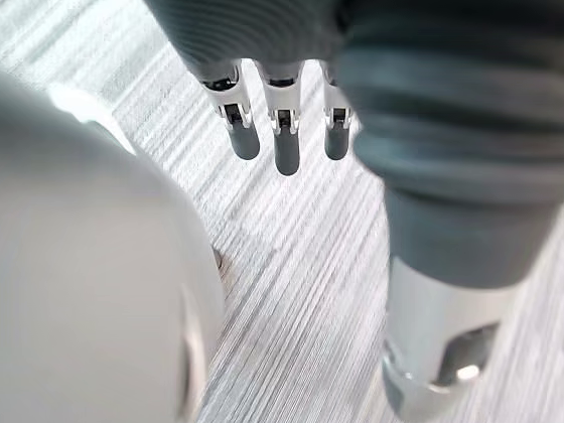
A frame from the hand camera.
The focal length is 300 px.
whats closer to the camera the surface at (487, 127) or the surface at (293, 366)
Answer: The surface at (487, 127).
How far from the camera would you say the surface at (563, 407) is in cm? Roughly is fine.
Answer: Around 74 cm.
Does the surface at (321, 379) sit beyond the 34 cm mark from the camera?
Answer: Yes.
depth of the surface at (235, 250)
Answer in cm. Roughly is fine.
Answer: Around 53 cm.
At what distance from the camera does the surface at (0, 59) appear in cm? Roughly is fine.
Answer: Around 46 cm.
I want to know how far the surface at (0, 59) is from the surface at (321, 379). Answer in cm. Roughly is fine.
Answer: Around 72 cm.
